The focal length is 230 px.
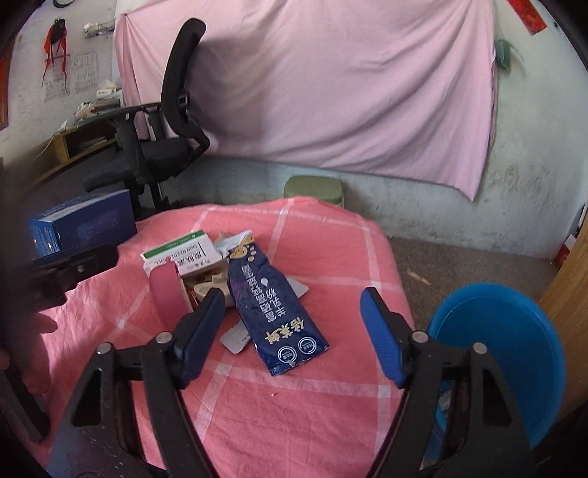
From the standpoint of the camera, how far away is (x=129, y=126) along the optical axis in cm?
49.0

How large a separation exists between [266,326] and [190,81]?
114.8cm

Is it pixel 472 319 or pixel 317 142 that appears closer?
pixel 472 319

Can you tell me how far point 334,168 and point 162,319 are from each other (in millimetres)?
954

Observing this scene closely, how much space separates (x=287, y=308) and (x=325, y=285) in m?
0.055

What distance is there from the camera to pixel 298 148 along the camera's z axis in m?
0.939

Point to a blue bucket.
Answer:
(515,349)

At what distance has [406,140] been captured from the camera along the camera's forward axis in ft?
2.585

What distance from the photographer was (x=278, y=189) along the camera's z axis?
1.118m

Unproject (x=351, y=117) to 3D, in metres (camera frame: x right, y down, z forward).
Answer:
(0.248, -0.468, 0.799)

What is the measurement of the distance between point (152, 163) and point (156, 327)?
659 mm

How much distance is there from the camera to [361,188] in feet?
3.329

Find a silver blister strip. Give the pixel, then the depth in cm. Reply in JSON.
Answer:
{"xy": [235, 336], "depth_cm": 14.9}

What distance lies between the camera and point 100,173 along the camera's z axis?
563 millimetres

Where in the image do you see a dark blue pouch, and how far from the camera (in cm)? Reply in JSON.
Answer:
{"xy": [276, 309], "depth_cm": 14.9}

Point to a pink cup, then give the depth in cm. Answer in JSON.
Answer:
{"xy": [167, 291], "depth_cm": 12.9}

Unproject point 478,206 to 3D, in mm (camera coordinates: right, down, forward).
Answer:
(993, -148, 873)

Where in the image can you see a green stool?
[314,191]

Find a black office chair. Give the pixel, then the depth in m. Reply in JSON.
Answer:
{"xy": [162, 147], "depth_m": 0.748}

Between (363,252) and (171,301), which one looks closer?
(171,301)

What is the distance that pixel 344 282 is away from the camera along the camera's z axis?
19.5cm

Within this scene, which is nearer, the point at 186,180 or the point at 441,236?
the point at 441,236

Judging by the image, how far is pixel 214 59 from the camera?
0.753 m
